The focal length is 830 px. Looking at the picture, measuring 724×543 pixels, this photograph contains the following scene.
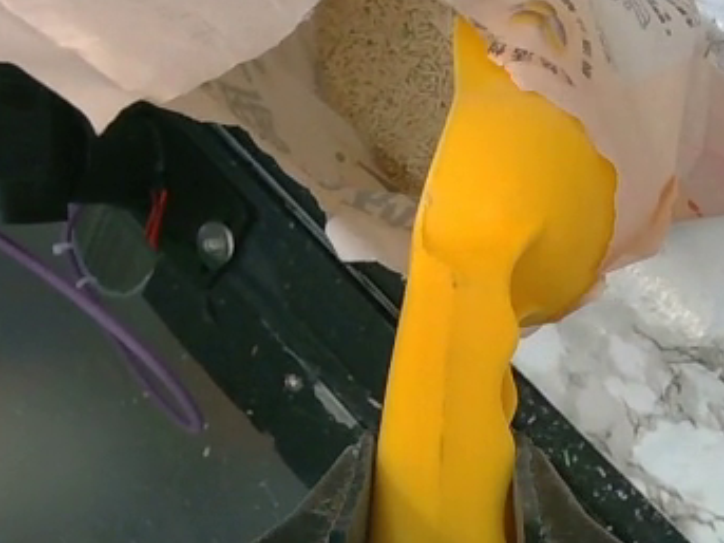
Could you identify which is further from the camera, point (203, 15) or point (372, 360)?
point (372, 360)

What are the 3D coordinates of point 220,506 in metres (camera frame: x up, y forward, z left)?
(-0.159, 0.568, 0.095)

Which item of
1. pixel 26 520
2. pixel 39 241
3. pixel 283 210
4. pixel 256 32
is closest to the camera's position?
pixel 256 32

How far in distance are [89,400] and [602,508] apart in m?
0.400

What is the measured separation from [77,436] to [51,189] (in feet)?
0.809

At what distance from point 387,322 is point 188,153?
17.9 cm

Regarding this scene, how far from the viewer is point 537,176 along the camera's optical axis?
17.1 cm

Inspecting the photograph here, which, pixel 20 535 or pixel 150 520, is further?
pixel 20 535

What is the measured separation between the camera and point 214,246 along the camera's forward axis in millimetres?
552

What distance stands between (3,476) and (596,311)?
1.779 ft

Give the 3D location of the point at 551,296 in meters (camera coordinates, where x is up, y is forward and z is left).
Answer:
(-0.005, 0.174, -0.041)

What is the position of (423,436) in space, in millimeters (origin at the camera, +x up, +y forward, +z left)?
(-25, 126, -9)

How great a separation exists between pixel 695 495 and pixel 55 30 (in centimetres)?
33.0

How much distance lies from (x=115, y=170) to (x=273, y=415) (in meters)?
0.178

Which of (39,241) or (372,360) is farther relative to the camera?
(39,241)

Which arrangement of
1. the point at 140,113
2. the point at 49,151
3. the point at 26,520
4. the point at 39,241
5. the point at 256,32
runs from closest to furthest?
the point at 256,32 → the point at 49,151 → the point at 140,113 → the point at 39,241 → the point at 26,520

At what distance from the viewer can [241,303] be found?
1.778ft

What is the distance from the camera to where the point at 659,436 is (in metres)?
0.385

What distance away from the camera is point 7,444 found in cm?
71.1

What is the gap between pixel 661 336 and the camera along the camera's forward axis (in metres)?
0.381

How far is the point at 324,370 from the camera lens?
1.664 feet

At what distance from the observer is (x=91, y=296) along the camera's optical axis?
2.062 ft

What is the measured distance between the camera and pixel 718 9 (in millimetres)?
358
